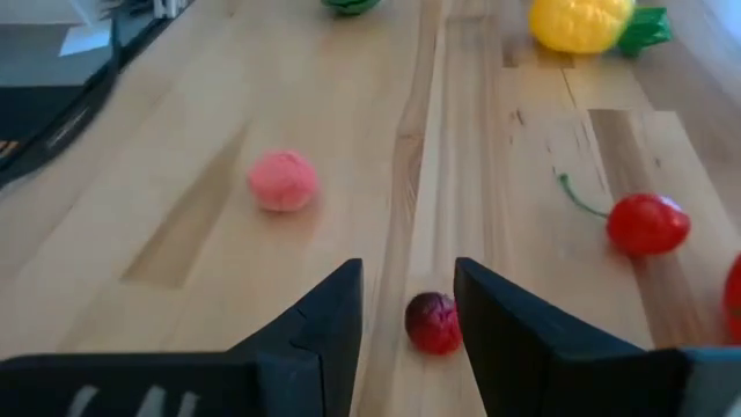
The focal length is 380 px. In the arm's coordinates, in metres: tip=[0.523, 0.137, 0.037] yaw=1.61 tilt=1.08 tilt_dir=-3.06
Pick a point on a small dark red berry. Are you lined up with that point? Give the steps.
Small dark red berry: pixel (433, 322)
Where the gripper would land if it went straight down: (413, 311)
Gap right in the image ≈ 0.007 m
Gap up in the image ≈ -0.004 m
Image right, in the arm's axes = (cos(yaw), sin(yaw)) = (cos(1.61), sin(1.61)) = (-0.039, 0.999)
Image up, in the arm's axes = (-sin(yaw), cos(yaw)) = (-0.999, -0.039)
Move = gap right * image right + gap up * image up = 0.007 * (-0.039, 0.999) + (-0.004) * (-0.999, -0.039) = (0.004, 0.007) m
Target = tip + move = (0.523, 0.137) + (0.004, 0.007) = (0.527, 0.144) m
Length of the move = sqrt(0.004^2 + 0.007^2) = 0.008 m
Lined up (within 0.02 m)? 0.008 < 0.02, so yes
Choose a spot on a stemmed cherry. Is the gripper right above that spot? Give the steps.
Stemmed cherry: pixel (646, 222)
Where the gripper would land if it went straight down: (413, 311)
Gap right in the image ≈ 0.088 m
Gap up in the image ≈ 0.029 m
Image right, in the arm's axes = (cos(yaw), sin(yaw)) = (cos(1.61), sin(1.61)) = (-0.039, 0.999)
Image up, in the arm's axes = (-sin(yaw), cos(yaw)) = (-0.999, -0.039)
Move = gap right * image right + gap up * image up = 0.088 * (-0.039, 0.999) + 0.029 * (-0.999, -0.039) = (-0.032, 0.087) m
Target = tip + move = (0.523, 0.137) + (-0.032, 0.087) = (0.491, 0.224) m
Length of the move = sqrt((-0.032)^2 + 0.087^2) = 0.093 m
Lined up (within 0.02 m)? 0.093 >= 0.02, so no
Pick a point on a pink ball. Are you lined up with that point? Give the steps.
Pink ball: pixel (283, 181)
Where the gripper would land if it went straight down: (413, 311)
Gap right in the image ≈ -0.052 m
Gap up in the image ≈ 0.057 m
Image right, in the arm's axes = (cos(yaw), sin(yaw)) = (cos(1.61), sin(1.61)) = (-0.039, 0.999)
Image up, in the arm's axes = (-sin(yaw), cos(yaw)) = (-0.999, -0.039)
Move = gap right * image right + gap up * image up = -0.052 * (-0.039, 0.999) + 0.057 * (-0.999, -0.039) = (-0.055, -0.054) m
Target = tip + move = (0.523, 0.137) + (-0.055, -0.054) = (0.468, 0.083) m
Length of the move = sqrt((-0.055)^2 + (-0.054)^2) = 0.077 m
Lined up (within 0.02 m)? 0.077 >= 0.02, so no
